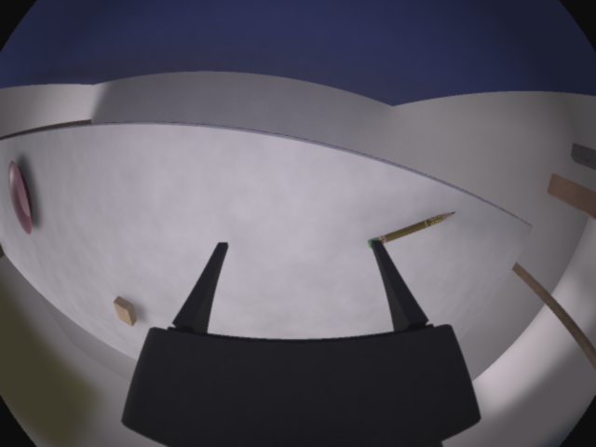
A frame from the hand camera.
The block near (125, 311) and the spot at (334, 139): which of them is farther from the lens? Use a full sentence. Of the block near (125, 311) and the spot at (334, 139), the one farther from the camera is the spot at (334, 139).
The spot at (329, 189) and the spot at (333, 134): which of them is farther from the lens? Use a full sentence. Of the spot at (329, 189) and the spot at (333, 134), the one farther from the camera is the spot at (333, 134).
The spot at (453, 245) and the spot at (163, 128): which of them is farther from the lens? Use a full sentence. Of the spot at (453, 245) and the spot at (163, 128), the one farther from the camera is the spot at (453, 245).
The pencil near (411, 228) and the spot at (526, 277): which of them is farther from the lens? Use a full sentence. Of the pencil near (411, 228) and the spot at (526, 277), the one farther from the camera is the spot at (526, 277).
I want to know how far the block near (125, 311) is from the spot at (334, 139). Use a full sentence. As the crow flies, the block near (125, 311) to the spot at (334, 139) is 913 millimeters.
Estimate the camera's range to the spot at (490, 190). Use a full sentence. In this image, the depth of the spot at (490, 190) is roughly 924 millimeters.
